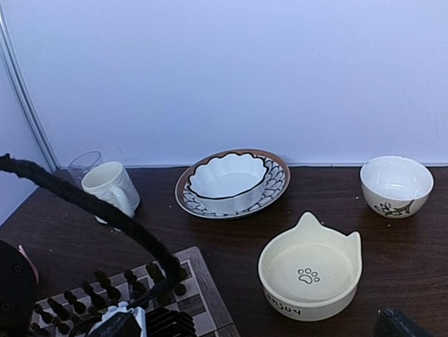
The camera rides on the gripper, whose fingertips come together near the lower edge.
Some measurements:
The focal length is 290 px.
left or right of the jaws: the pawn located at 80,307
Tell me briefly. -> For the pawn located at 80,307, it's left.
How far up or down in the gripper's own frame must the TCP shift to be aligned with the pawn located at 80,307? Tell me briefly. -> Move the gripper 20.6 centimeters down.
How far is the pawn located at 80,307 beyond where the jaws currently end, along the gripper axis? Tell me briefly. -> Around 15.9 centimeters to go.
